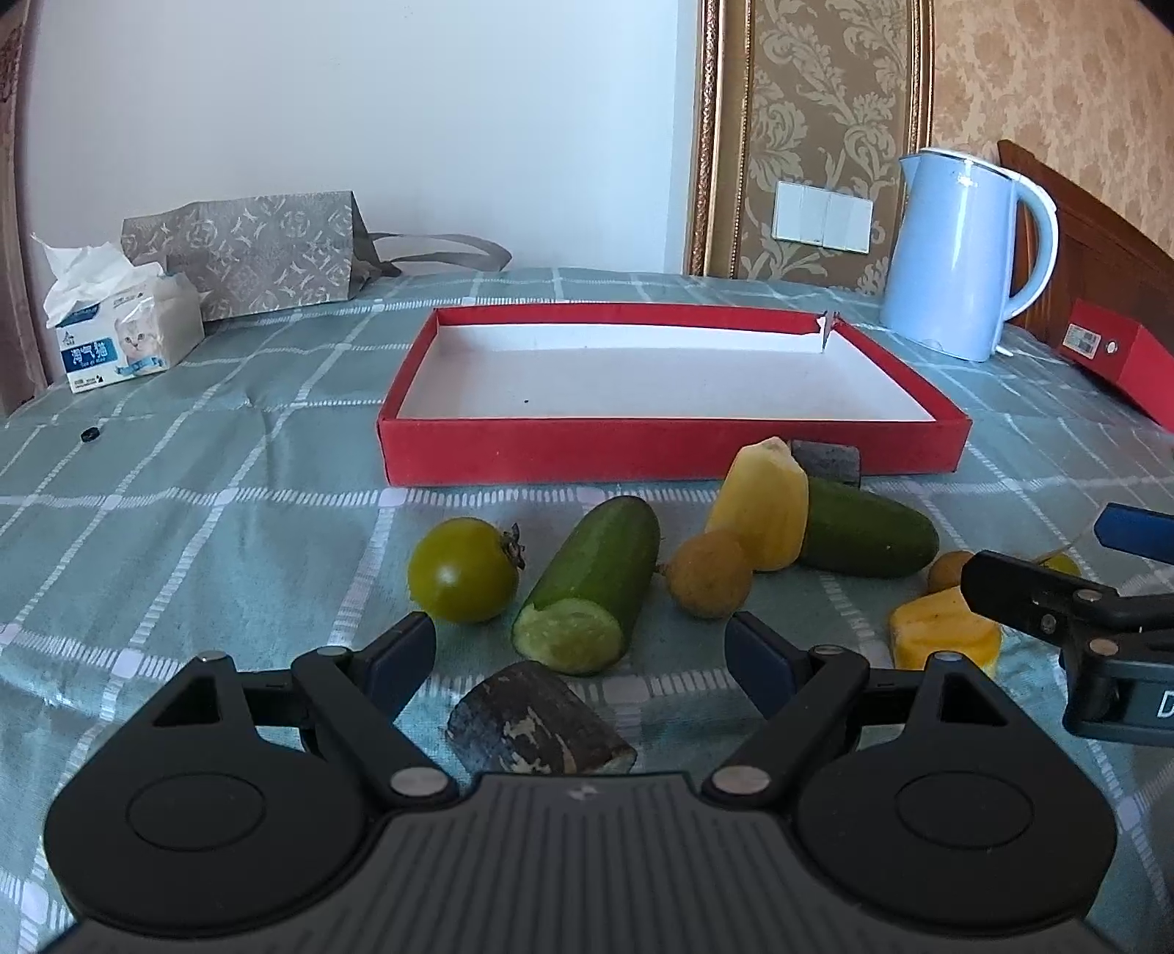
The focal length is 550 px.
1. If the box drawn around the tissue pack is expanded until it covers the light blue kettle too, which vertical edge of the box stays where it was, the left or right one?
left
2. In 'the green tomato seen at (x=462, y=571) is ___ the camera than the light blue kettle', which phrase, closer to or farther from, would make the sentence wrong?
farther from
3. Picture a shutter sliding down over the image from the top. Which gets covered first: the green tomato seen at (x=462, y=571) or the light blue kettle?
the light blue kettle
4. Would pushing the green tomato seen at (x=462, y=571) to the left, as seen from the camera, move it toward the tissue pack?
yes
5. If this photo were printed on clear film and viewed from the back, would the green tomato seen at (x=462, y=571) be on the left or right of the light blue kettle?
right
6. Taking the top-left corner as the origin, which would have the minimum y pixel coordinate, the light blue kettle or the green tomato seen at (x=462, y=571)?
the light blue kettle
